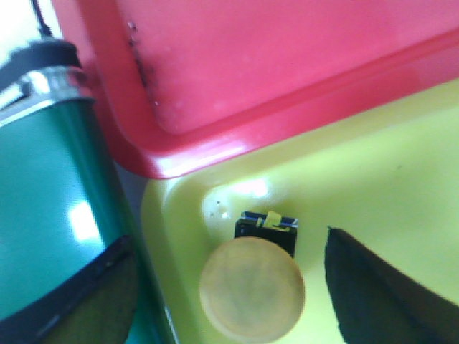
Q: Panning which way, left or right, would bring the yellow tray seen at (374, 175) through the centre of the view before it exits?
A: Right.
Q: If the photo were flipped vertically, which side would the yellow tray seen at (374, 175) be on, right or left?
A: Right.
